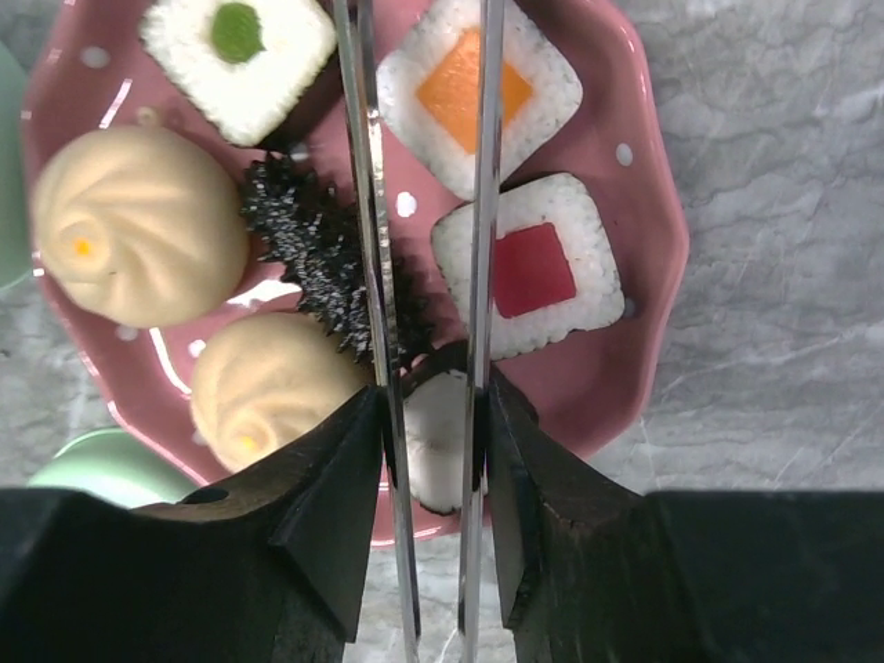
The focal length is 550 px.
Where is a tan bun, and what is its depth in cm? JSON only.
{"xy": [142, 238], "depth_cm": 14.2}
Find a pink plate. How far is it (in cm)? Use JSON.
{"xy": [587, 383], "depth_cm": 16.8}
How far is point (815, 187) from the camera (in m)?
0.150
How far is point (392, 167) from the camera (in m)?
0.158
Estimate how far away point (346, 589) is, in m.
0.101
